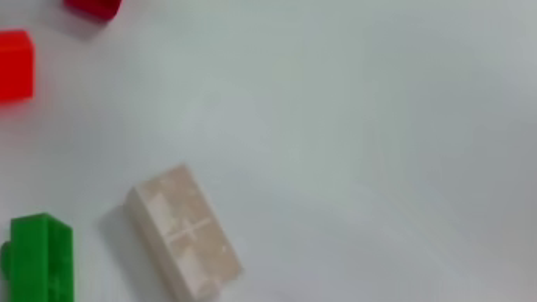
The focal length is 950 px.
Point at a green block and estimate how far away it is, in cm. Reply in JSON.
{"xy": [36, 259], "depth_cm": 22.3}
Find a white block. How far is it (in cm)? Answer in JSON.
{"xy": [192, 251], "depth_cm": 23.4}
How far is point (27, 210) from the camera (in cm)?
23.9
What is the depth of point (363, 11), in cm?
29.4
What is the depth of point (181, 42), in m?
0.271
